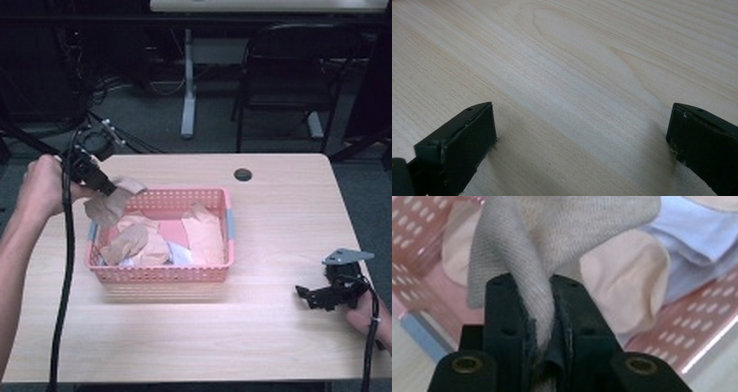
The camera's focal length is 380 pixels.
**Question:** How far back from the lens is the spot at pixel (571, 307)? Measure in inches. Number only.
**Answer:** 3.7

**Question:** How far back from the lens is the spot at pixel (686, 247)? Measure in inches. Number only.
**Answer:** 11.5

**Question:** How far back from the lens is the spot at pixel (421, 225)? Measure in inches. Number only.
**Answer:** 11.4

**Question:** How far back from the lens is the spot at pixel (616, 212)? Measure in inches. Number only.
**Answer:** 4.6

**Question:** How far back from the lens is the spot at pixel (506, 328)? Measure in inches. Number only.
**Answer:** 3.3

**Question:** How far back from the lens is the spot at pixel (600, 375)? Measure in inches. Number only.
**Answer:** 3.3

